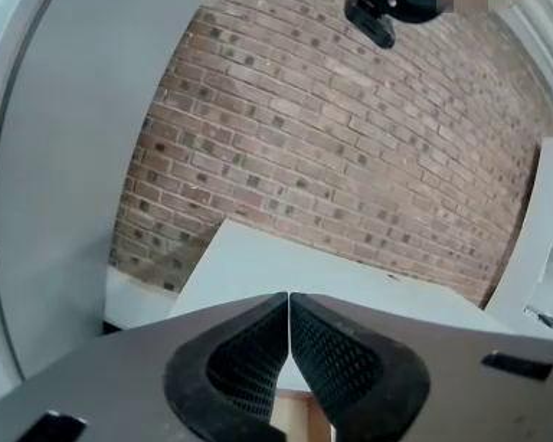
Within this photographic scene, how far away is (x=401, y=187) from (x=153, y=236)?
102.2 centimetres

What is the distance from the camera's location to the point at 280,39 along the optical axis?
0.627 m

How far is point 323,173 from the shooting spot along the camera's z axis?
78.5 centimetres

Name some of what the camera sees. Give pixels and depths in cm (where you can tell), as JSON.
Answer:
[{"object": "tall white cabinet", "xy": [36, 82]}, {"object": "brick wall", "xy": [323, 111], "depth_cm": 72.0}]

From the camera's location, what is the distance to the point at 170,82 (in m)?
0.638

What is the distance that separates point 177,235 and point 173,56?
0.665 metres

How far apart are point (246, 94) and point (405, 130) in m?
0.655

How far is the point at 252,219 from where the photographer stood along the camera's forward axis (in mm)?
806

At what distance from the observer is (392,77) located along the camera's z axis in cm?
69.9

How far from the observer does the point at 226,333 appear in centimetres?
7.7

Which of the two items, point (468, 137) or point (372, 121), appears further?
point (468, 137)

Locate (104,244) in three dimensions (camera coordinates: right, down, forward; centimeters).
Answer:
(-59.6, 9.6, 65.5)

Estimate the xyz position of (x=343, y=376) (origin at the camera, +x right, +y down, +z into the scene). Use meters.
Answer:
(0.025, 0.061, 0.075)

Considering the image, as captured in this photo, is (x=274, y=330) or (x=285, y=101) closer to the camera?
(x=274, y=330)

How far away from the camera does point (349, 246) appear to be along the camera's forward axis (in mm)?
880

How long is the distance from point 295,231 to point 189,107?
60.2 cm

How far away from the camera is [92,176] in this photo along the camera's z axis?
469mm

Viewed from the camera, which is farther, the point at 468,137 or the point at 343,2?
the point at 468,137
